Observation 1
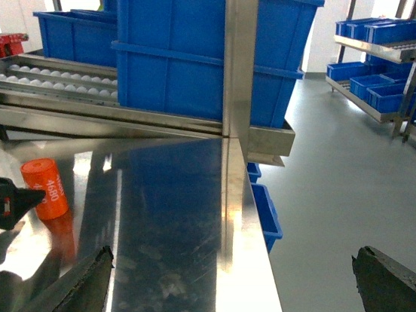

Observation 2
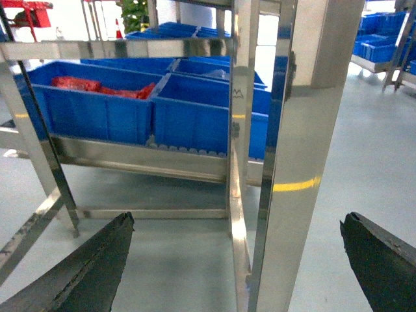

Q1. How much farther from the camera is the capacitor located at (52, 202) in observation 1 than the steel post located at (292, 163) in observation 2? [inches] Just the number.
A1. 10.0

